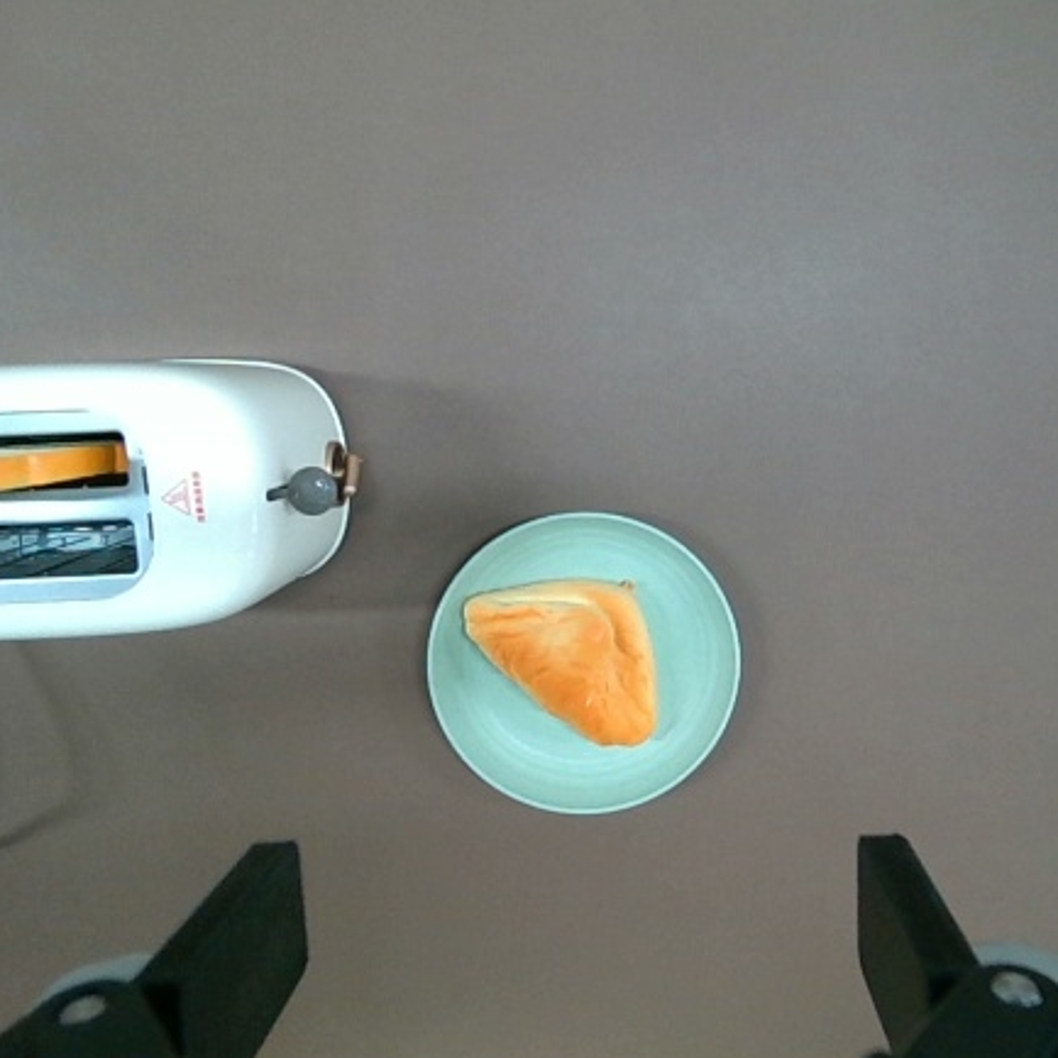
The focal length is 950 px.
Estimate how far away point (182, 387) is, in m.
0.436
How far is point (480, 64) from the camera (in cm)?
57.3
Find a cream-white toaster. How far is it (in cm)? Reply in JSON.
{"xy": [89, 499], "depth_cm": 44.0}
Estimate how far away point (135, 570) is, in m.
0.448
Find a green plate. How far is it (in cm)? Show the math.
Location: (497, 714)
Opposite edges: (428, 663), (739, 663)
Size in the image = 739 − 428 = 311 px
Actual size ≈ 20.0 cm
Depth = focal length × actual size ÷ size in the image = 950 × 20.0 ÷ 311 = 61.1 cm
